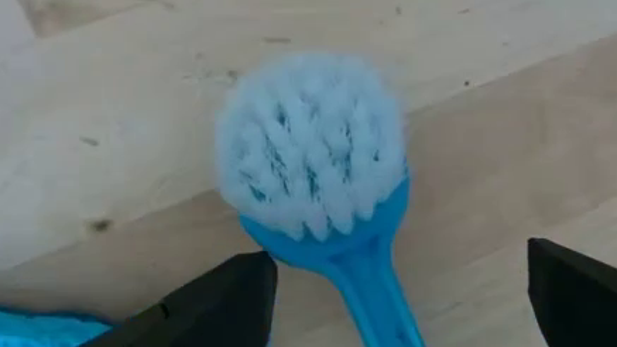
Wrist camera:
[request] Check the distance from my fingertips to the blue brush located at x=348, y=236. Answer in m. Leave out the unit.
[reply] 0.021
